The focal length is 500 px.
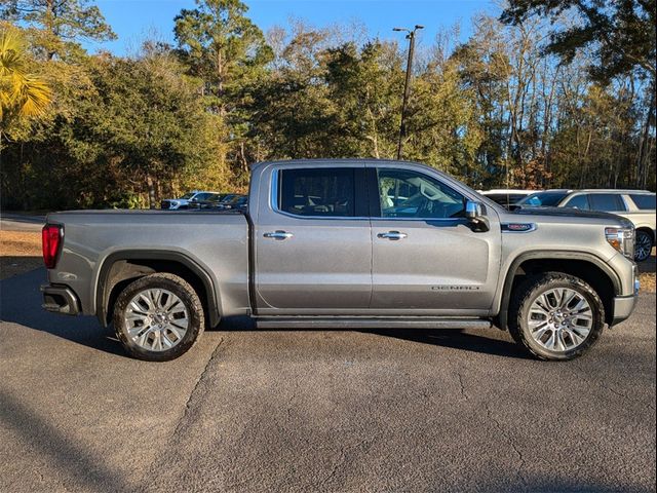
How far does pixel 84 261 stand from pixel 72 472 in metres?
2.18

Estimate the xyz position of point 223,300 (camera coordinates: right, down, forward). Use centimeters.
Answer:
(-98, 50, 469)

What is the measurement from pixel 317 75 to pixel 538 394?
91.0ft

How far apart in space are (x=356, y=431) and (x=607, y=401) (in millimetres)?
1925

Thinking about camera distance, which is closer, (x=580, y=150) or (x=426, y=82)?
(x=426, y=82)

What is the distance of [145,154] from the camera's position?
2708cm

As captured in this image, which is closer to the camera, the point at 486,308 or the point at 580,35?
the point at 486,308

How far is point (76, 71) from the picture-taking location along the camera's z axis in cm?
1827

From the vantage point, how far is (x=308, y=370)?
4465mm

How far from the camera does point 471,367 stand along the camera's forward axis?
4527mm

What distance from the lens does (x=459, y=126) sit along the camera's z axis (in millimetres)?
30688

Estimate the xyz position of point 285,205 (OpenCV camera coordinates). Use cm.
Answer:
(-40, -38, 475)

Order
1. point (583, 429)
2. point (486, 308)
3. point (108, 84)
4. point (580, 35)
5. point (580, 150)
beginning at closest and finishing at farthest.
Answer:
point (583, 429) < point (486, 308) < point (580, 35) < point (108, 84) < point (580, 150)

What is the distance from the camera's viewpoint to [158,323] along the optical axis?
4.68 m

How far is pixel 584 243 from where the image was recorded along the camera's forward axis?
179 inches

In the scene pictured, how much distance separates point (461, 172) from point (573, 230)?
3269cm

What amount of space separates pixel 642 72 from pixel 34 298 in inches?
482

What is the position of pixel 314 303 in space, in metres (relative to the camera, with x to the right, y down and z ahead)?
(-0.13, 0.53, 4.70)

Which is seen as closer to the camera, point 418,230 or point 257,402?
point 257,402

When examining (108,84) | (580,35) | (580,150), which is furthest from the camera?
(580,150)

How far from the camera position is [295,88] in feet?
98.7

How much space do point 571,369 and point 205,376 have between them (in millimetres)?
3202

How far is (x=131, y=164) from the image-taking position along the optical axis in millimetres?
27922
